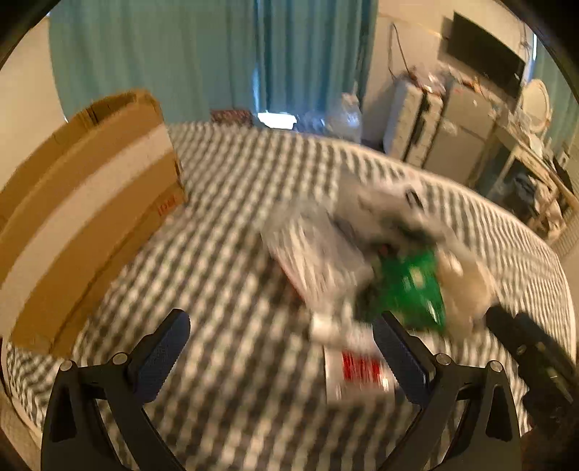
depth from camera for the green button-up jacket I can't find the green button-up jacket in this picture.
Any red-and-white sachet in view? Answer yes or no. Yes.
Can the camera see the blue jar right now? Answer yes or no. No.
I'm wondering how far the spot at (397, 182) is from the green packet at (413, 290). Approx. 15.2 cm.
